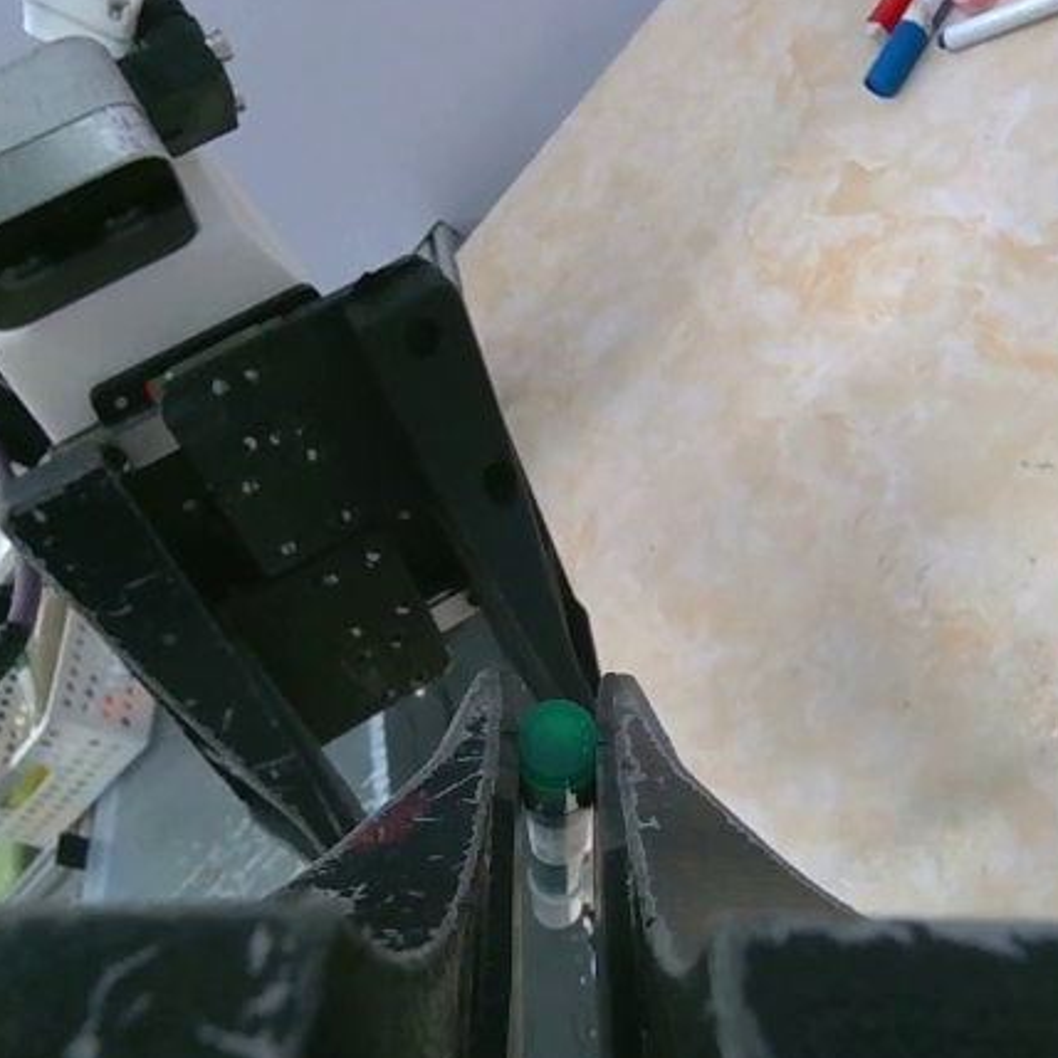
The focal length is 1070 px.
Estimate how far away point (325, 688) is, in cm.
24.4
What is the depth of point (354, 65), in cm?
76.4
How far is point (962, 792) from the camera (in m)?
0.32
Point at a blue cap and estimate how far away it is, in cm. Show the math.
Pixel: (893, 67)
Edges: (875, 95), (917, 25)
Size in pixels = sqrt((917 - 875)^2 + (95 - 25)^2) = 82 px
Actual size ≈ 3.6 cm
Depth = focal length * actual size / size in pixels = 1070 * 3.6 / 82 = 47.0 cm
